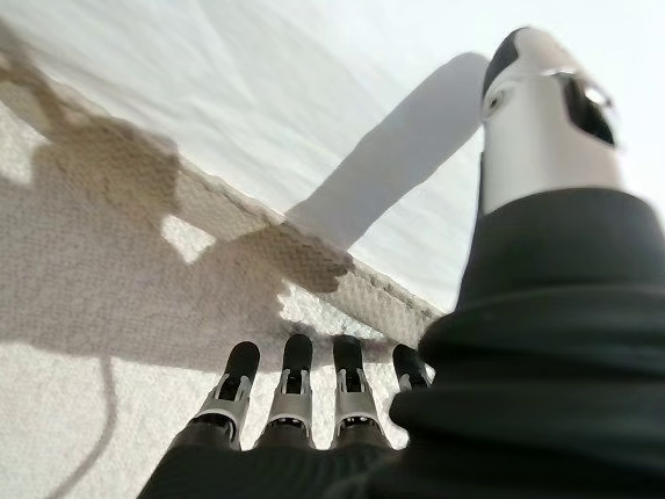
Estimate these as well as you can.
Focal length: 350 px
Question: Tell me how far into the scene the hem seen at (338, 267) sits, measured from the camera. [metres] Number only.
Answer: 0.137

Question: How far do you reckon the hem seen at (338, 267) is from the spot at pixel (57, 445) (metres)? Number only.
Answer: 0.138

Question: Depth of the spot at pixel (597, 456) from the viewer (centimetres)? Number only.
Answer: 4.3

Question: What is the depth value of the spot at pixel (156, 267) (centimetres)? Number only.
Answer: 12.8

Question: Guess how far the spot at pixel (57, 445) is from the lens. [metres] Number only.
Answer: 0.142

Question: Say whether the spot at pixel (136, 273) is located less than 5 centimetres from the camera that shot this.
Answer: Nope

